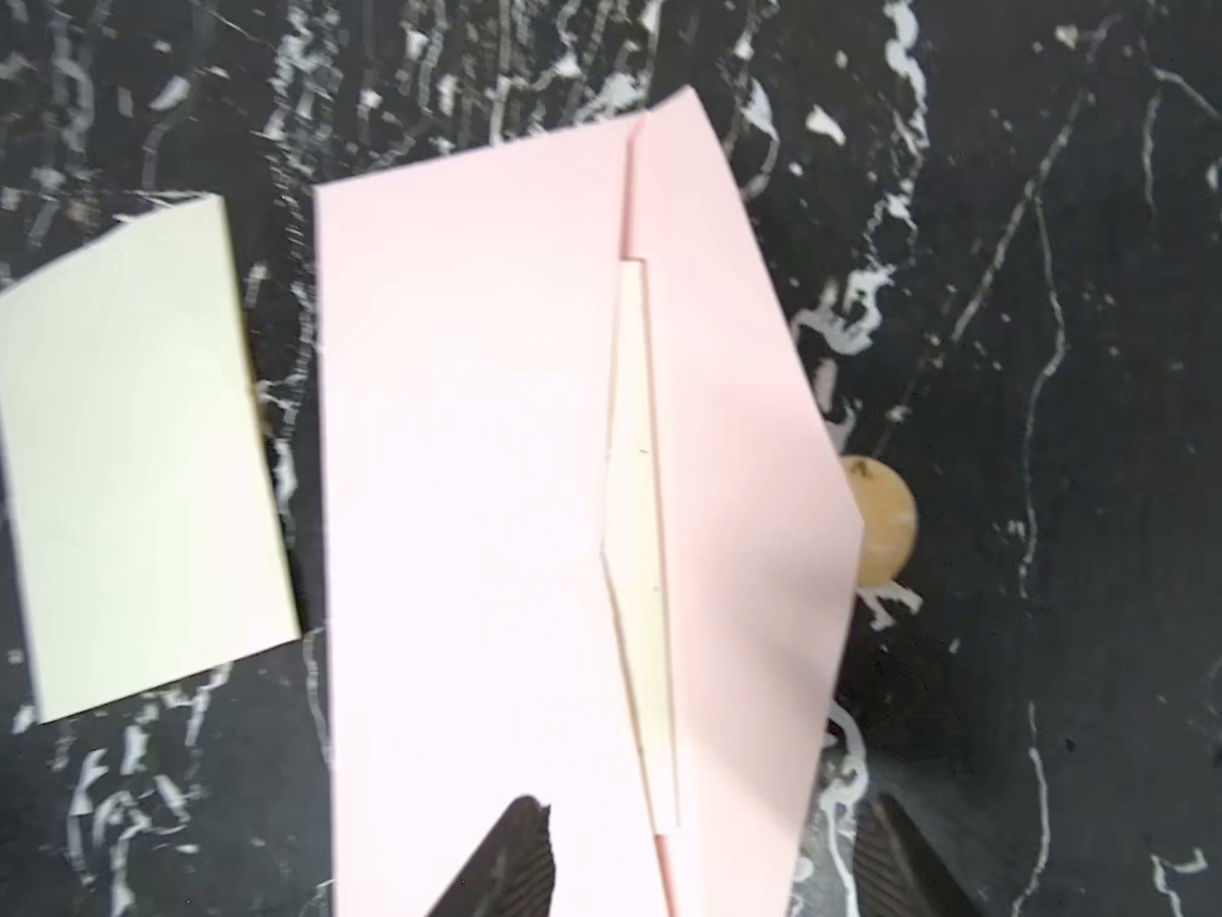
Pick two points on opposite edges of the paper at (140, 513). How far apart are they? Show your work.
Actual size ≈ 14.6 cm
Endpoints: (92, 243), (170, 681)
Apparent size = √((170 − 92)² + (681 − 243)²) = 445 px
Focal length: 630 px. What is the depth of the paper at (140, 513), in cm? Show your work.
Depth = focal length × actual size / apparent size = 630 × 14.6 / 445 = 20.7 cm
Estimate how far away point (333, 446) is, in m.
0.20
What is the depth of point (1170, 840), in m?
0.14
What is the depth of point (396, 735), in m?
0.18
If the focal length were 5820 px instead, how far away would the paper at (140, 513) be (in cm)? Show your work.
Depth = focal length × actual size / apparent size = 5820 × 14.6 / 445 = 190.9 cm
